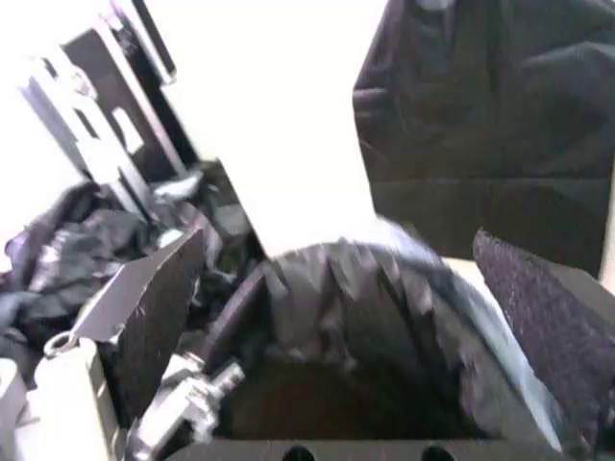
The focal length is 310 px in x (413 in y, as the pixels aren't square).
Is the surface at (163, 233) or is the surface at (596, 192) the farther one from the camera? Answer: The more distant is the surface at (163, 233).
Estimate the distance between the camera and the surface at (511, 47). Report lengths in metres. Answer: I'd estimate 0.330 m.
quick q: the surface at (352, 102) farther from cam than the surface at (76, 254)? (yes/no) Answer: no
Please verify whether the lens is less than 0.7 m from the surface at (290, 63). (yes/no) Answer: yes
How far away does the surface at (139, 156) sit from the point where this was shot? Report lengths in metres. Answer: Its depth is about 1.104 m.
